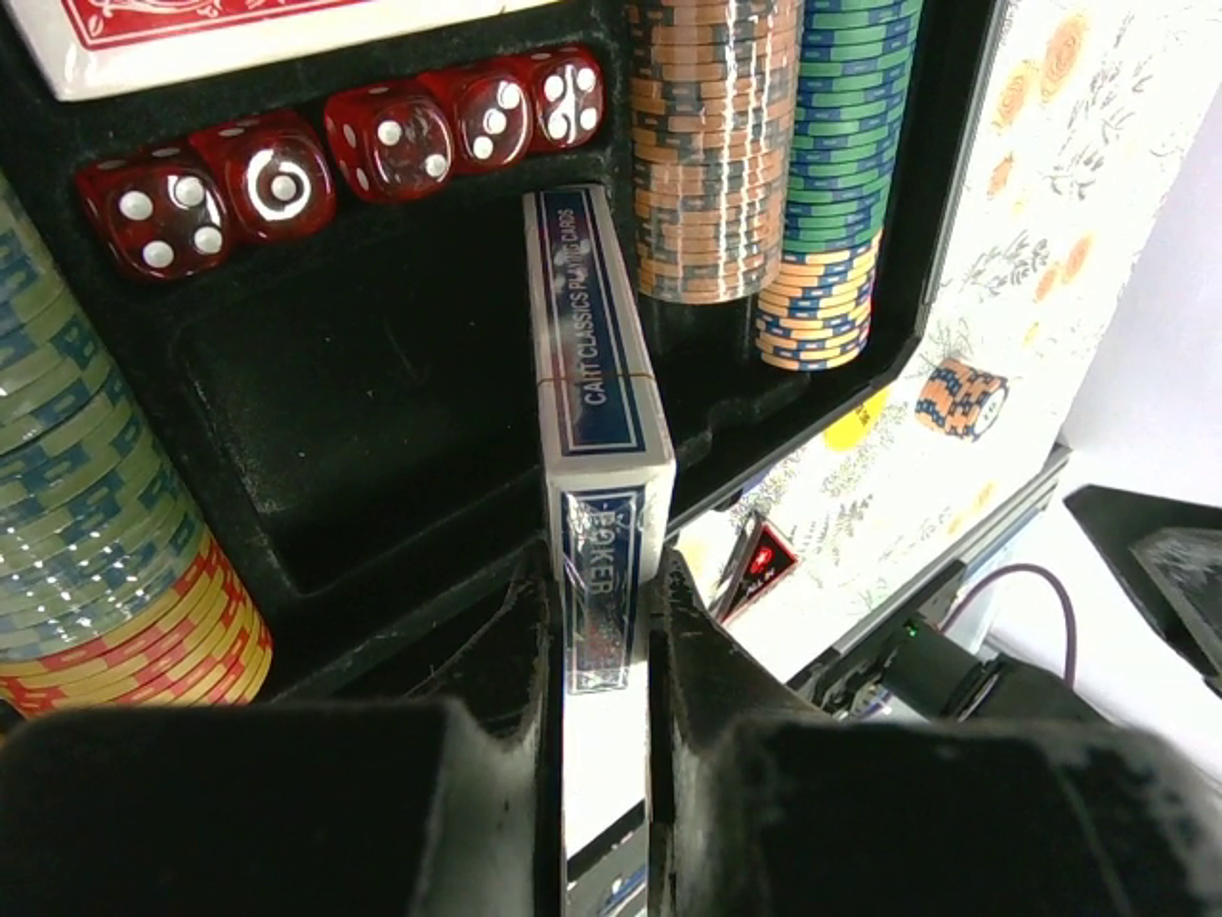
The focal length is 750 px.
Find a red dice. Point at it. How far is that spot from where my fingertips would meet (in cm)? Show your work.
Where the fingertips would meet: at (612, 559), depth ≈ 14.9 cm
Red dice: at (155, 205), depth ≈ 11.1 cm
Forward = object depth - fingertip depth = 11.1 - 14.9 = -3.8 cm
Right of the fingertips ≈ -6.8 cm
Down from the fingertips ≈ -5.8 cm
Distance = √(forward² + right² + down²) = √((-3.8)² + (-6.8)² + (-5.8)²) = 9.7 cm
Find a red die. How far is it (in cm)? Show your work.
Position in the image: (264, 161)
Edges: (222, 192), (324, 162)
Span in the image = √((324 - 222)² + (192 - 162)²) = 106 px
True span ≈ 1.7 cm
Distance from the camera = focal length · true span / span in the image = 750 · 1.7 / 106 = 12.0 cm
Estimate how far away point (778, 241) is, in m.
0.183
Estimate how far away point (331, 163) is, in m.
0.135
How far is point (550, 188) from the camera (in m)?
0.160
